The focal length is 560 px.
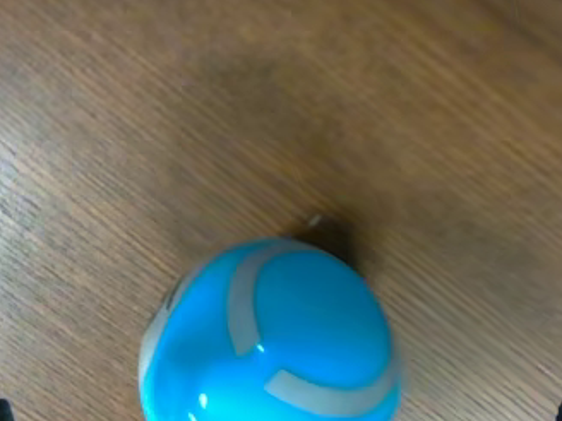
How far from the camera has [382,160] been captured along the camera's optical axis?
5.80 inches

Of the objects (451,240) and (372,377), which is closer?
(372,377)

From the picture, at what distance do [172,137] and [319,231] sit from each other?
4.8 centimetres

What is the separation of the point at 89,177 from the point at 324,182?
6.8 cm

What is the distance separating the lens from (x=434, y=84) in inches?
5.60

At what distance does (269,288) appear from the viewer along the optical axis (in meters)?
0.111

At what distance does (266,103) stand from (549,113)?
0.072 metres

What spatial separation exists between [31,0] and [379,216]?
112mm

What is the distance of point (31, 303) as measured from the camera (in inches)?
6.73

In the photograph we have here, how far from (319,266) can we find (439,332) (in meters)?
0.054

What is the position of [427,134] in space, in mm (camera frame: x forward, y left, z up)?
(144, -38, 20)

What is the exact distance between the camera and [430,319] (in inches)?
6.00

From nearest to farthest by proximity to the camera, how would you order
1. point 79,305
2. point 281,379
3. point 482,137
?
point 281,379
point 482,137
point 79,305

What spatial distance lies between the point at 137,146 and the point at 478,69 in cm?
9.3

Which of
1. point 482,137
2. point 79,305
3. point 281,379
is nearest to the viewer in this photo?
point 281,379

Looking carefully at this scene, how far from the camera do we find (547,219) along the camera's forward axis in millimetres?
143

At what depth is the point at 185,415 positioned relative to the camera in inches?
4.25

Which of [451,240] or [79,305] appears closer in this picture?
[451,240]

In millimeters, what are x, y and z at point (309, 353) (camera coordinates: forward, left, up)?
(106, -5, -27)

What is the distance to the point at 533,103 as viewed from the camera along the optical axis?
0.139 metres

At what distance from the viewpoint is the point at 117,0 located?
15.2 cm

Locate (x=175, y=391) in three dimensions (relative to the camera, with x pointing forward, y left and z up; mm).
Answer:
(109, 21, -36)

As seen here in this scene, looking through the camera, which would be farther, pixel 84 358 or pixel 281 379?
pixel 84 358
